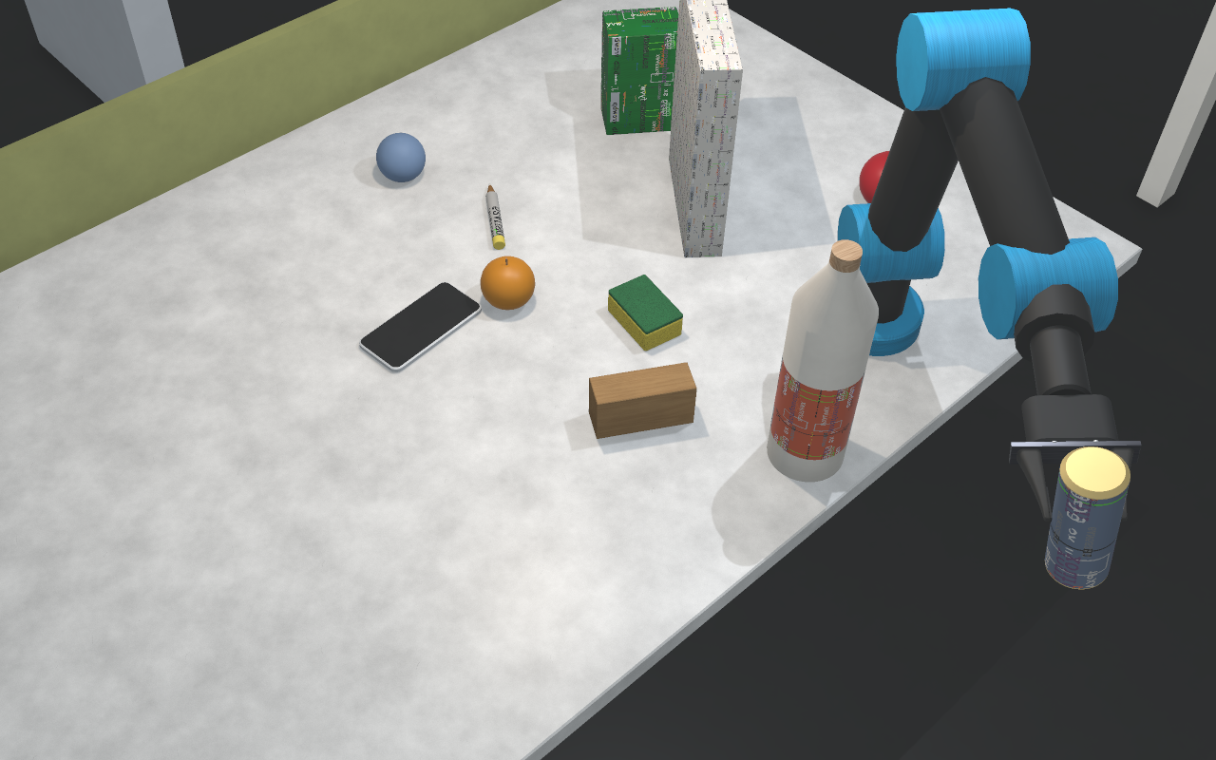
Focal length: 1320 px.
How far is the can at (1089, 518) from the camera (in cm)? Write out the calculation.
True span ≈ 5.1 cm
Endpoints: (1053, 511), (1119, 524)
Span in the image = √((1119 − 1053)² + (524 − 511)²) = 67 px
Depth = focal length × true span ÷ span in the image = 1320 × 5.1 ÷ 67 = 100.5 cm
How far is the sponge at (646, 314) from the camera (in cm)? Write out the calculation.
True span ≈ 9.3 cm
Endpoints: (620, 285), (670, 340)
Span in the image = √((670 − 620)² + (340 − 285)²) = 74 px
Depth = focal length × true span ÷ span in the image = 1320 × 9.3 ÷ 74 = 165.9 cm
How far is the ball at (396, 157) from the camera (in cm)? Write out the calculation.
True span ≈ 6.4 cm
Endpoints: (376, 157), (425, 157)
Span in the image = 425 − 376 = 49 px
Depth = focal length × true span ÷ span in the image = 1320 × 6.4 ÷ 49 = 172.4 cm
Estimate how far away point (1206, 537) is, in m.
2.28
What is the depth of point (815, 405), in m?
1.39
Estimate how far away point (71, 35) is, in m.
2.96
